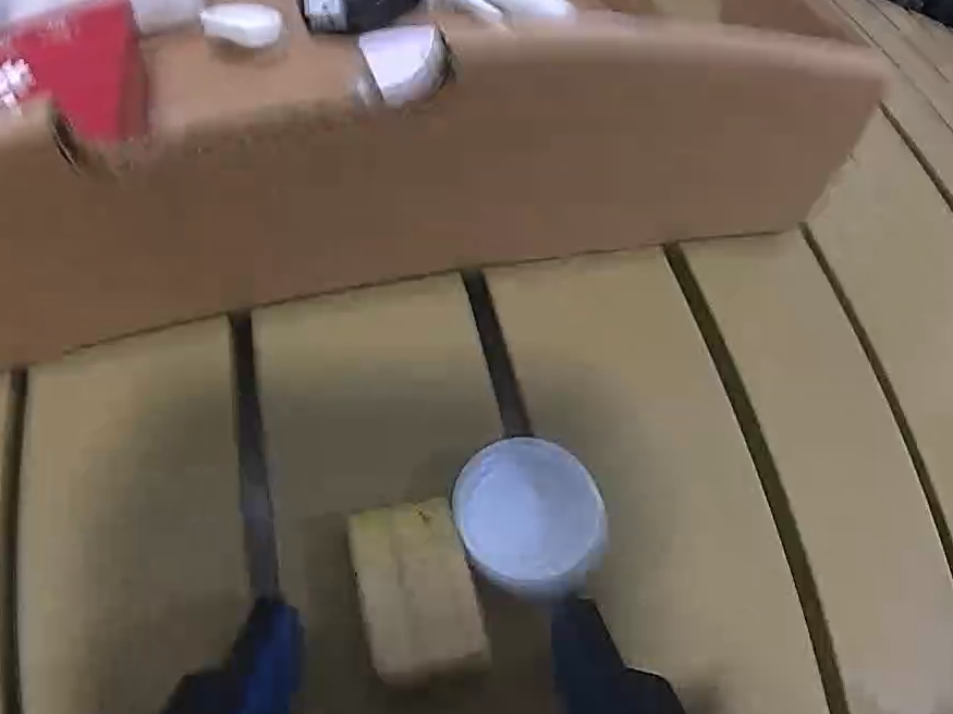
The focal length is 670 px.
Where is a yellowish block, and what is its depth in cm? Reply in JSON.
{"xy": [419, 602], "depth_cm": 11.9}
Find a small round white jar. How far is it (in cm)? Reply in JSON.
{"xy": [528, 520], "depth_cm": 12.8}
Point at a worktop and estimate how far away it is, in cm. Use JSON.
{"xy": [811, 450], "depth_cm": 15.1}
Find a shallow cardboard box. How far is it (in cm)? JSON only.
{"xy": [256, 232], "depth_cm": 12.9}
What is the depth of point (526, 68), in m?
0.107
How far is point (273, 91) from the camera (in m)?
0.187
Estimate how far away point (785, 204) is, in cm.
16.5
